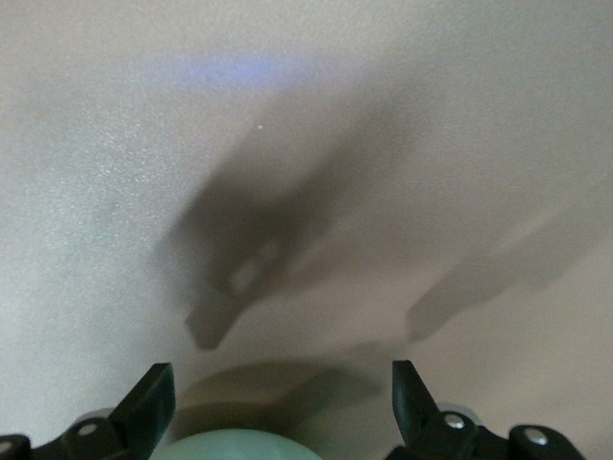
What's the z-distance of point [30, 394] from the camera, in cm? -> Its depth is about 17.3 centimeters.
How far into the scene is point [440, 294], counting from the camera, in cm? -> Close to 15.3 centimeters.
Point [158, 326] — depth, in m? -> 0.156 meters.
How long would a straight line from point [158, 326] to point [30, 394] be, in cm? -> About 7.9 centimeters apart.
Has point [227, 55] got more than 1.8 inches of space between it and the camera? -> Yes
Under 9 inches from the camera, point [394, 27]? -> Yes
